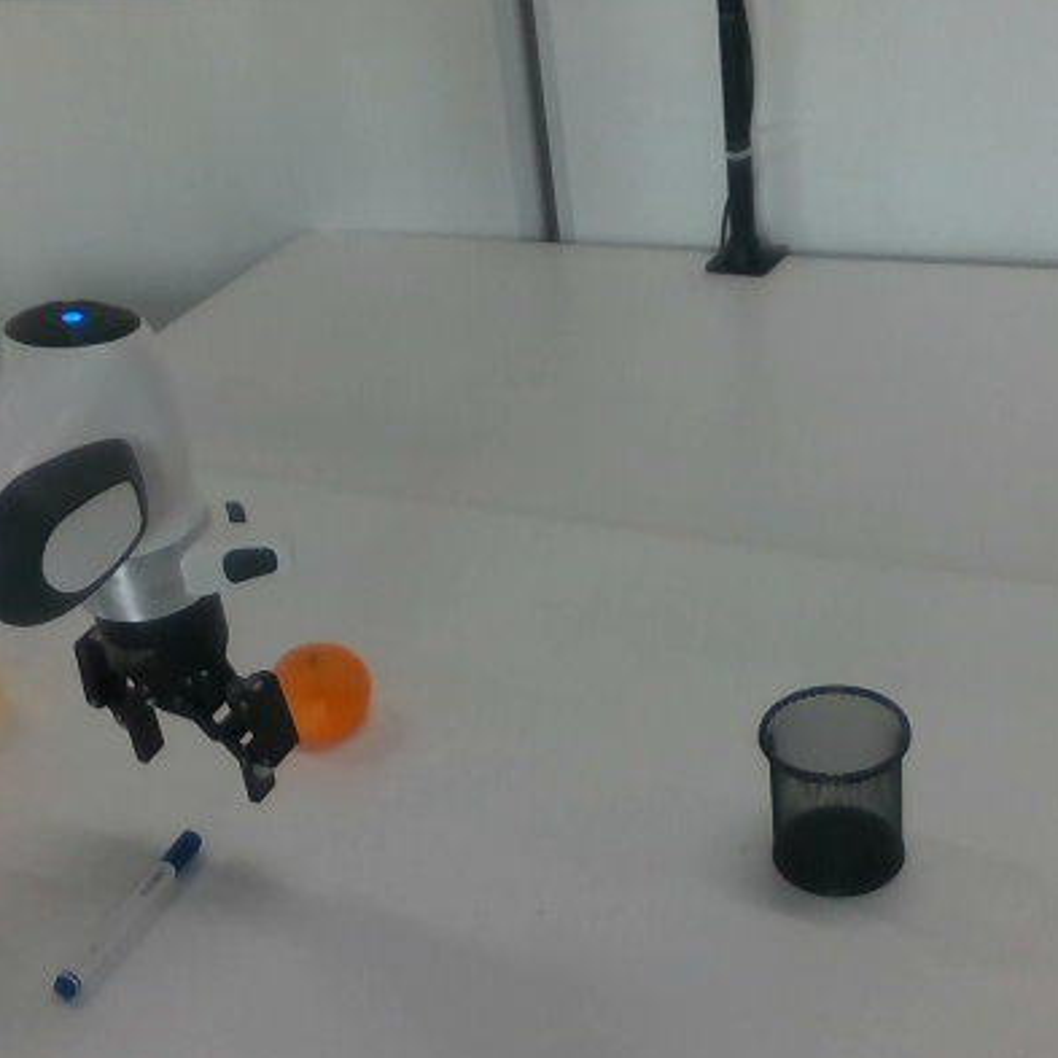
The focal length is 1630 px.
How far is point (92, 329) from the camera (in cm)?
84.7
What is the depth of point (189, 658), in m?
0.978
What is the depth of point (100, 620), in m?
0.965
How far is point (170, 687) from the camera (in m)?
1.019
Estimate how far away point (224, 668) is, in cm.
100.8
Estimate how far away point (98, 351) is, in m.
0.839
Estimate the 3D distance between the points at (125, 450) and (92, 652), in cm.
21.8
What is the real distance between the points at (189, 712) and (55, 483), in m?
0.234
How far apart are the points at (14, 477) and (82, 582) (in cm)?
6.6
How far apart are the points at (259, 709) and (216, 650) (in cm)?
4.5
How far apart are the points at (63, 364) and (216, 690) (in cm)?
24.7
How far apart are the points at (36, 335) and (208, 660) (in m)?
0.237
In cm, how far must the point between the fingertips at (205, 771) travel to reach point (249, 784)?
5.2
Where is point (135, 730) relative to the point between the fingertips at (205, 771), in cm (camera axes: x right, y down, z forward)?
-4.5, -2.7, -0.7
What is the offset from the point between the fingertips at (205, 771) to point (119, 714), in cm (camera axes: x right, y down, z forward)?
-5.3, -3.9, -1.7
